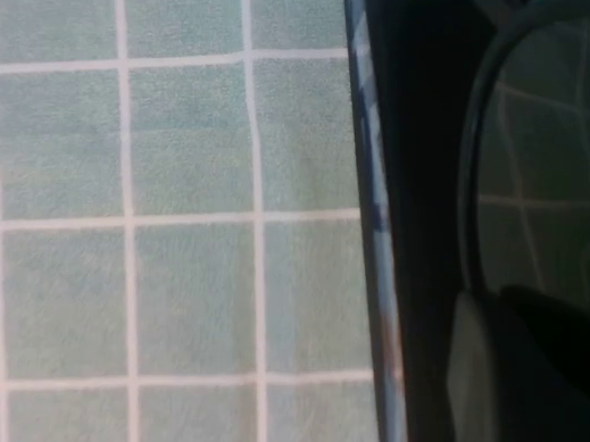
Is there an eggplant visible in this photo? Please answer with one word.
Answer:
No
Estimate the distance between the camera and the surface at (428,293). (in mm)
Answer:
approx. 212 mm
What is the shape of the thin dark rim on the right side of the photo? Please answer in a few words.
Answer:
A smooth, rounded curve
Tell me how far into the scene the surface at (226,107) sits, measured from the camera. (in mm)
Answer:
approx. 239 mm
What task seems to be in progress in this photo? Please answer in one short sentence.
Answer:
The camera appears to be close to a dark object on a patterned cloth, but the exact task is unclear.
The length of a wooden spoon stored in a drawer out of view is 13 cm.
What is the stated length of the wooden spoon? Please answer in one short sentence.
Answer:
The wooden spoon is stated to be 13 cm long.
